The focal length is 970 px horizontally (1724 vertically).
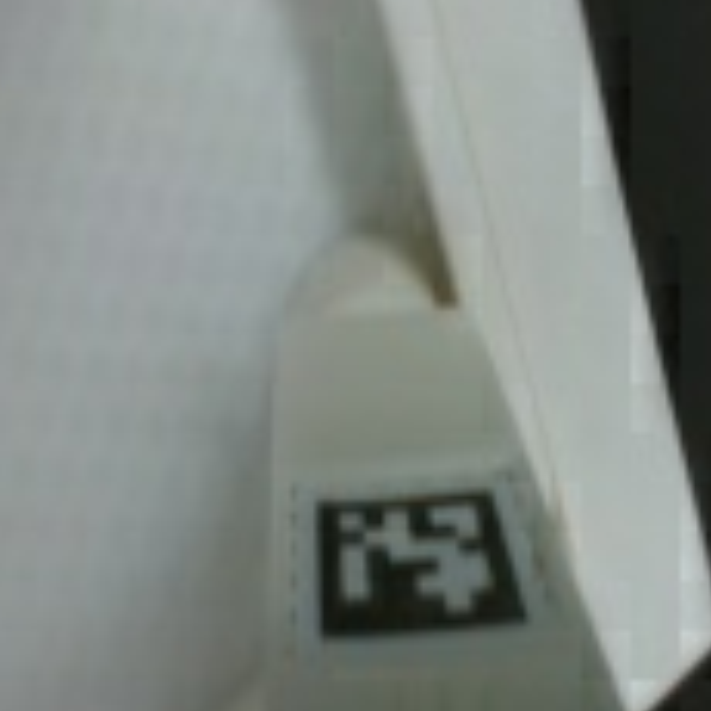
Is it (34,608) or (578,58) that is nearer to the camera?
(578,58)

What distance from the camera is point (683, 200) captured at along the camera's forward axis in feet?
0.61

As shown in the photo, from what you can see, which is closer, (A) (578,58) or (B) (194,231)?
(A) (578,58)

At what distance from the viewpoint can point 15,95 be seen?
0.17m

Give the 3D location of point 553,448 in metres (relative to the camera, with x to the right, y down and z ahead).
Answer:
(0.033, 0.009, 0.164)

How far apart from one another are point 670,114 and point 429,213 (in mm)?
53

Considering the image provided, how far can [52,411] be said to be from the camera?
0.595 ft

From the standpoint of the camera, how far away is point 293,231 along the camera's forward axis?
7.08 inches

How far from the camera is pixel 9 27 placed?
0.563 ft

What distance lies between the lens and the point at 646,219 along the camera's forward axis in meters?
0.19

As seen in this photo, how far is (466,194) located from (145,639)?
0.263 ft

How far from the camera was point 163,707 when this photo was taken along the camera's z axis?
0.623ft

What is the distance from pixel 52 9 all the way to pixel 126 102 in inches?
0.59

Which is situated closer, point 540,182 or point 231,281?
point 540,182

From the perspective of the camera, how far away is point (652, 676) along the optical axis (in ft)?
0.56

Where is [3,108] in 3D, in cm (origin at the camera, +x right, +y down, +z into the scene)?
(-6.1, -2.4, 17.3)

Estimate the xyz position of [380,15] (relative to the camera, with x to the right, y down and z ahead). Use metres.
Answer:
(0.004, -0.034, 0.175)

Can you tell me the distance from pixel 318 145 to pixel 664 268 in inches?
2.69

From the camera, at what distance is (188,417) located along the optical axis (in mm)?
183

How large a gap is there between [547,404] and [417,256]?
0.03 meters
